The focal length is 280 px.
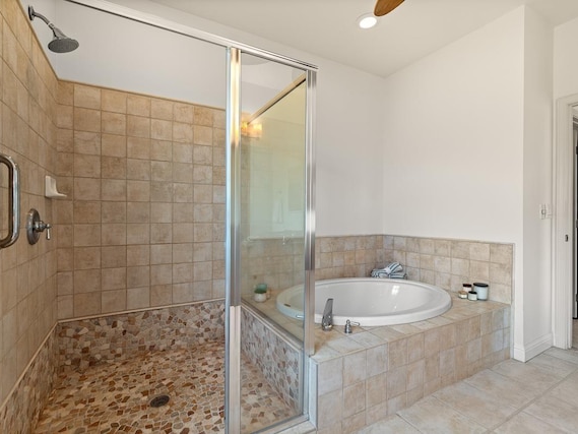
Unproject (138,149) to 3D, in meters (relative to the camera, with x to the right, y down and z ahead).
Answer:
(-1.16, -0.52, 2.08)

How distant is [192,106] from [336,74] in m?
1.48

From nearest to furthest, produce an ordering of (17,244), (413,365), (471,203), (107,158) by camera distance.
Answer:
(17,244)
(413,365)
(107,158)
(471,203)

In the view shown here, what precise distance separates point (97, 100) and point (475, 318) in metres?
3.03

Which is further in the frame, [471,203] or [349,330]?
[471,203]

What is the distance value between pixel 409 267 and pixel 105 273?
2705 millimetres

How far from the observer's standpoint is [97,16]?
1880mm

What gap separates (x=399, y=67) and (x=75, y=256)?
3.40 metres

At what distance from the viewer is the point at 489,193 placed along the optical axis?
7.61 feet

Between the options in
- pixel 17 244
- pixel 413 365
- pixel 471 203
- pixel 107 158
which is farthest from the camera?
pixel 471 203

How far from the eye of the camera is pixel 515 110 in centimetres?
217

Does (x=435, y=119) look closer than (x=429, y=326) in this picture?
No

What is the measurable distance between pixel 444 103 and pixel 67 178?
10.3ft

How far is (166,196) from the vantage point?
7.18ft

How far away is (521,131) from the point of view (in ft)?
7.03

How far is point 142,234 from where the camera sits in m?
2.11

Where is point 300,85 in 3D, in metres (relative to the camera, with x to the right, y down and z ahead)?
(0.06, -0.70, 1.49)

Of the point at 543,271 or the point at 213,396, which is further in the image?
the point at 543,271

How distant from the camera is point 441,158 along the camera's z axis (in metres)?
2.65

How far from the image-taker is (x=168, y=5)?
201 cm

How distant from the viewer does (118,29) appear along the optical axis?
1955 mm

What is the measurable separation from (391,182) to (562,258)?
4.84 feet

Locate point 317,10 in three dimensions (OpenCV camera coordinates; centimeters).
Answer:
(21, -157, 213)
